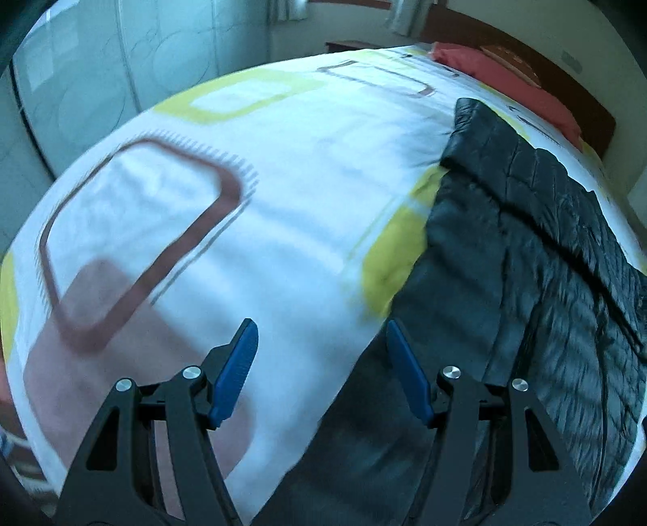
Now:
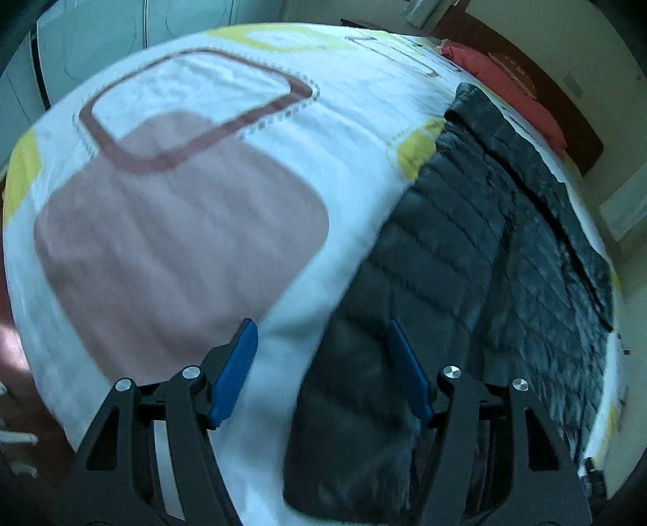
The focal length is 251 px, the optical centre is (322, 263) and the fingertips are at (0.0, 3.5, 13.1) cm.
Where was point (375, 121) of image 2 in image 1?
[331, 217]
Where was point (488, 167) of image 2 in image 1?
[504, 241]
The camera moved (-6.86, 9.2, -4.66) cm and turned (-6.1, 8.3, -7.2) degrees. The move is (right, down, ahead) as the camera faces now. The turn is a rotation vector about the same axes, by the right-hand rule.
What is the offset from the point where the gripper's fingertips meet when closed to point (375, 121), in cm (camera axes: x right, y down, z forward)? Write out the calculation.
Match in image 1: (331, 217)
Lens distortion: too large to triangulate
Depth ≈ 22.2 cm
Right of the camera ≈ 5.4 cm
Down from the camera ≈ -14.5 cm
From the fingertips = (right, down, depth) - fingertips = (5.4, -14.5, 22.2) - (0.0, 3.5, 13.1) = (5.4, -18.0, 9.1) cm
If I closed now, would that point be between the fingertips? no
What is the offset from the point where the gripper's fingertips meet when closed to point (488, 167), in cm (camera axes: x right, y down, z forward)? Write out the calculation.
Match in image 1: (504, 241)
Lens distortion: too large to triangulate
Depth ≈ 22.4 cm
Right of the camera ≈ 18.9 cm
Down from the camera ≈ -11.0 cm
From the fingertips = (right, down, depth) - fingertips = (18.9, -11.0, 22.4) - (0.0, 3.5, 13.1) = (18.9, -14.5, 9.3) cm
If I closed now, would that point be between the fingertips? no
